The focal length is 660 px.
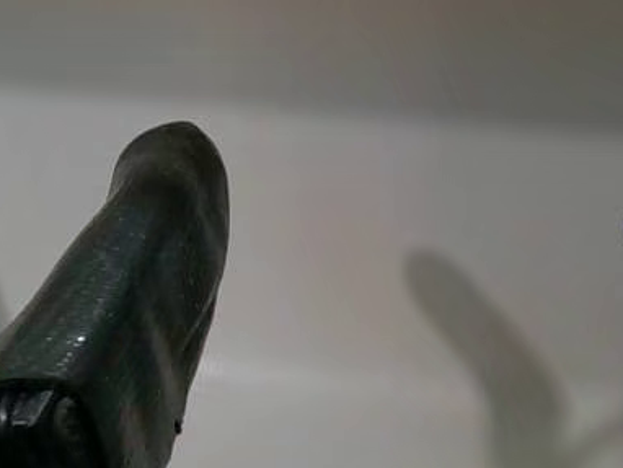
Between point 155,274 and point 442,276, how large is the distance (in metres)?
0.133

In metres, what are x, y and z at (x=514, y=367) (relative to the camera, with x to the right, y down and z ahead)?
(0.063, 0.041, 0.202)

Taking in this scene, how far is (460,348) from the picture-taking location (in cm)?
20.4

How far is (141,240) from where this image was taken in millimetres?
70

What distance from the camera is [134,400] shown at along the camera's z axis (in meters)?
0.066

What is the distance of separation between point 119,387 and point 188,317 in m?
0.015

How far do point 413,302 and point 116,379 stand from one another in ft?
0.471

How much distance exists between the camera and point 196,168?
3.47 inches

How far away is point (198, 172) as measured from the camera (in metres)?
0.087

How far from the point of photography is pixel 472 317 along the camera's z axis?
19.7 centimetres

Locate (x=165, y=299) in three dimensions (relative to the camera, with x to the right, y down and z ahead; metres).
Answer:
(-0.015, 0.007, 0.072)

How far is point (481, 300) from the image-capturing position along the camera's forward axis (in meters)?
0.193

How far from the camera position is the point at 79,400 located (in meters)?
0.060

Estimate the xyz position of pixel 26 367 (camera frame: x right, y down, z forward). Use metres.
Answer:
(-0.024, 0.011, 0.060)

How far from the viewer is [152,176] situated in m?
0.081
